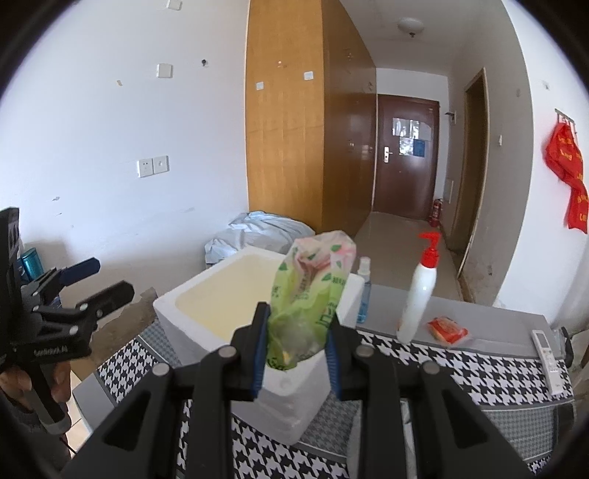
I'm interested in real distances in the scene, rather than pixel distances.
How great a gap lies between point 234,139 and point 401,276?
1.78 meters

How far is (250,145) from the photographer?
1471 mm

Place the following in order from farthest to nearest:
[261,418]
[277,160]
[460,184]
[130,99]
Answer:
1. [460,184]
2. [277,160]
3. [130,99]
4. [261,418]

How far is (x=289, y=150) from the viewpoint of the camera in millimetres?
1367

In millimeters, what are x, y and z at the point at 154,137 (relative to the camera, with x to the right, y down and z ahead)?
(-696, -565, 858)

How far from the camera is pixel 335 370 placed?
2.94 inches

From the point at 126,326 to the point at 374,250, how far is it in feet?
7.64

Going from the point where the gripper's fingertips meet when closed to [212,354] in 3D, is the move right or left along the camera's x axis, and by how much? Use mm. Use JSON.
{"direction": "left", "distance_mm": 32}

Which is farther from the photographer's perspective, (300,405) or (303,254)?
(300,405)

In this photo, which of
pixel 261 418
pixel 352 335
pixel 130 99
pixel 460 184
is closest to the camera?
pixel 352 335

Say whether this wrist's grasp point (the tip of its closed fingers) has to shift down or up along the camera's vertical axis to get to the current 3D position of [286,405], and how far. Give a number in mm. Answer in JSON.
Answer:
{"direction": "down", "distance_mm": 75}

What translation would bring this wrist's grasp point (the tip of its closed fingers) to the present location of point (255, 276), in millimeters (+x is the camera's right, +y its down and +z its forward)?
(-57, 1, 191)

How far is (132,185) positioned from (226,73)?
37.64 inches

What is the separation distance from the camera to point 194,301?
24.2 cm

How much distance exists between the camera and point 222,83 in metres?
1.10

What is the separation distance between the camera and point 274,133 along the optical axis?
1.36m

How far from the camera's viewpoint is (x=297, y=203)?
59.27 inches

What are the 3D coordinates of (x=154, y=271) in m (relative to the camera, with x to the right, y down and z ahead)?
(-0.760, 0.113, 1.053)

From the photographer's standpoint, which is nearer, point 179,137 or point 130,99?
point 130,99

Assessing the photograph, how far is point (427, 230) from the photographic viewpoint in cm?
295.7

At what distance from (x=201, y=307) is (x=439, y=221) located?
3.71 m

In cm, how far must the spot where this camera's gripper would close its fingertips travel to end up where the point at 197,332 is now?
10.4

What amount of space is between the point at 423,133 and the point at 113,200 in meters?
3.86

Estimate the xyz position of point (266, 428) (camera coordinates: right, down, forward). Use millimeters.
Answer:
(-31, 195, 190)

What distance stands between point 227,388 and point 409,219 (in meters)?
3.85

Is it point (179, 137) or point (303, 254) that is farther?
point (179, 137)

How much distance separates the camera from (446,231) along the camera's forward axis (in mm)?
2550
